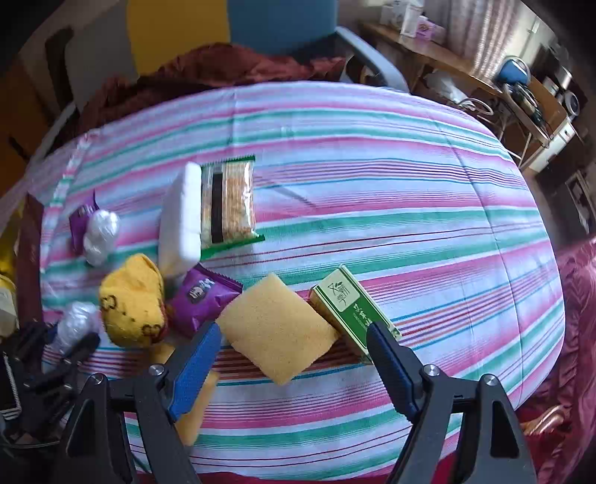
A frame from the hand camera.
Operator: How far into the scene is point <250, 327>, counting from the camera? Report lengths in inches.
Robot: 5.7 inches.
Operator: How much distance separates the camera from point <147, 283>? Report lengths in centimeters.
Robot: 14.2 centimeters.
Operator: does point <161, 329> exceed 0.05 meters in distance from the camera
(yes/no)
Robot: Yes.
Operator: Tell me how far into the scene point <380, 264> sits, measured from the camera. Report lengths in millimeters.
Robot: 199 millimeters.
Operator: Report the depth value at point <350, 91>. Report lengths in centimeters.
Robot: 30.0 centimeters.
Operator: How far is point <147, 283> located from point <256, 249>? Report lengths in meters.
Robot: 0.099 meters.
